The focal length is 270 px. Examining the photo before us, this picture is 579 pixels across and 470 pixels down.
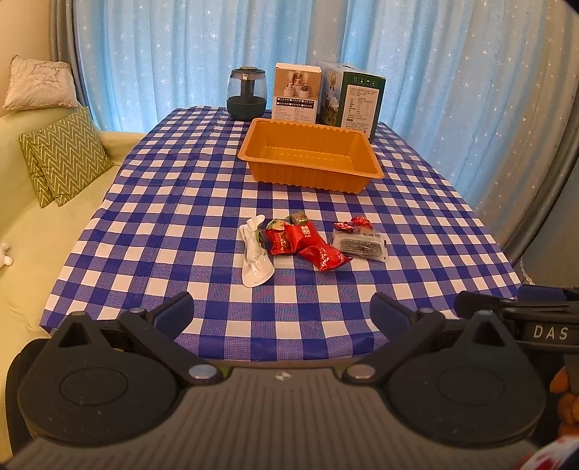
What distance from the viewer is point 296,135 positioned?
621 mm

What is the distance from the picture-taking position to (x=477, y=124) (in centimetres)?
83.4

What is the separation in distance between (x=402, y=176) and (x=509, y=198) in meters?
0.91

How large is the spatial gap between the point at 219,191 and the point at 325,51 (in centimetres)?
67.6

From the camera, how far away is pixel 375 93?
63.7 cm

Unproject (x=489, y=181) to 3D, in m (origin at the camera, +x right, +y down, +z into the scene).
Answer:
(1.029, -0.234, 1.032)

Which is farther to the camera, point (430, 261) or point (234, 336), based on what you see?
point (430, 261)

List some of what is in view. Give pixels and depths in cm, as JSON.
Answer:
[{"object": "white crumpled pouch", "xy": [255, 262], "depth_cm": 35.4}, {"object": "blue-and-white checked cloth", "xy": [224, 202], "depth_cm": 47.0}, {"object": "empty orange ribbed plastic tray", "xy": [311, 153], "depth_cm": 63.1}]

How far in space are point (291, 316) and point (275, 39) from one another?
1008mm

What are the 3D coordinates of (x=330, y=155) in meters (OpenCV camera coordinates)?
(0.119, -0.179, 0.635)

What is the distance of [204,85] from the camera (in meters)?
1.03

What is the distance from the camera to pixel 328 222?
1.483ft

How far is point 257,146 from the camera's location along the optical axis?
0.59 m

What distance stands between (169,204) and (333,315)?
33.4 centimetres

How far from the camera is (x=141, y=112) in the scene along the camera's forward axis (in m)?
1.16

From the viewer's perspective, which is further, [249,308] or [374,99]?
[374,99]

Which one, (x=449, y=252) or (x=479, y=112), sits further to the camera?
(x=479, y=112)

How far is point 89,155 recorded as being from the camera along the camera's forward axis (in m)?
1.02
